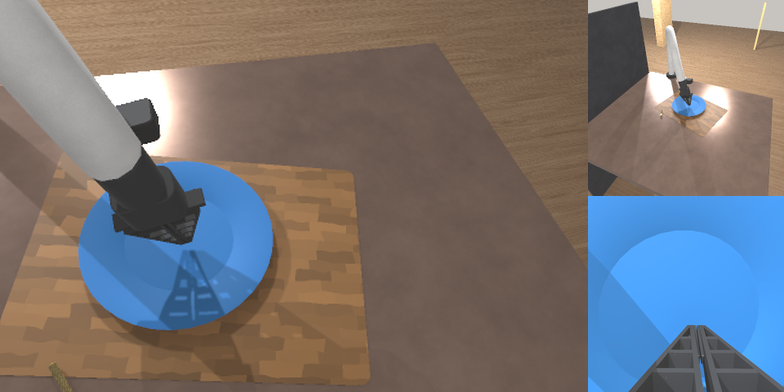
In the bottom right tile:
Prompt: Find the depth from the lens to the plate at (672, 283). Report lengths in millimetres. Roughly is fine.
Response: The plate at (672, 283) sits about 138 millimeters away.

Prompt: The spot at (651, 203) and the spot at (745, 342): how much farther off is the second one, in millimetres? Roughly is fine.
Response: 44 millimeters, approximately.

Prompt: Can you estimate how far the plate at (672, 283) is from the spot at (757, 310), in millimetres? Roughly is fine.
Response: Around 75 millimeters.

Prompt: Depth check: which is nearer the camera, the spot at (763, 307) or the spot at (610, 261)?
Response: The spot at (610, 261) is nearer the lens.

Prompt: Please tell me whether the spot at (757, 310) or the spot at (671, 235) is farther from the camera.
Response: the spot at (757, 310)

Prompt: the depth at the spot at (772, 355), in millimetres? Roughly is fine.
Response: Depth: 163 millimeters.

